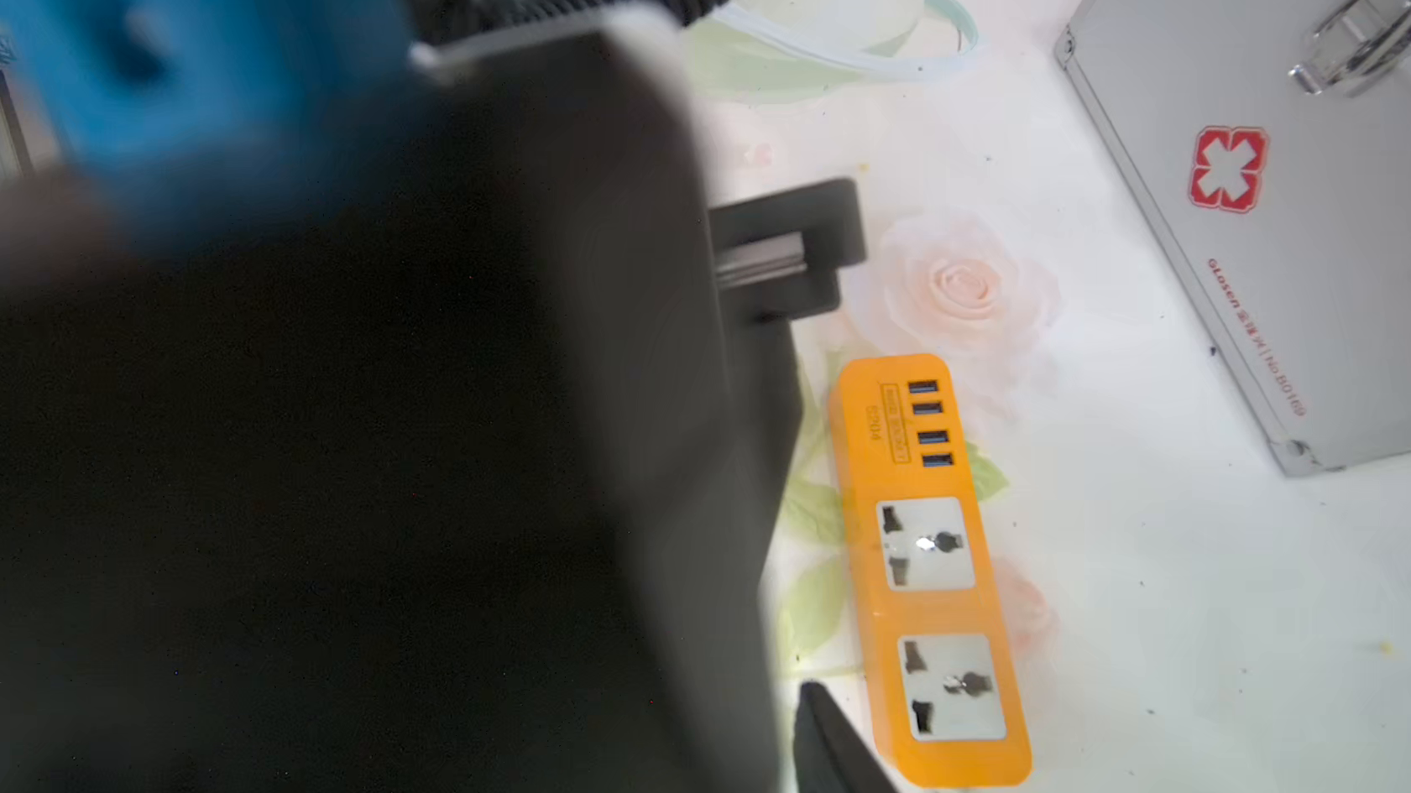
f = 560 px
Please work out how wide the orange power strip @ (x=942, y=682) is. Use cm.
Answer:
5.4 cm
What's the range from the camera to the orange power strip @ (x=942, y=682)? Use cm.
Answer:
21.3 cm
